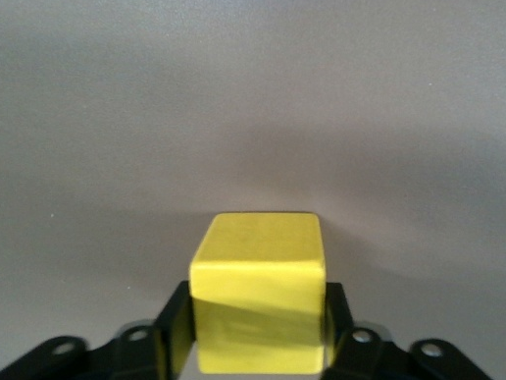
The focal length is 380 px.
Tell me how far into the scene the yellow block sits, measured from the camera.
[A] 138 millimeters
[B] 273 millimeters
Answer: A
How about the yellow block, does it exceed 36 millimeters across?
[A] Yes
[B] No
Answer: A
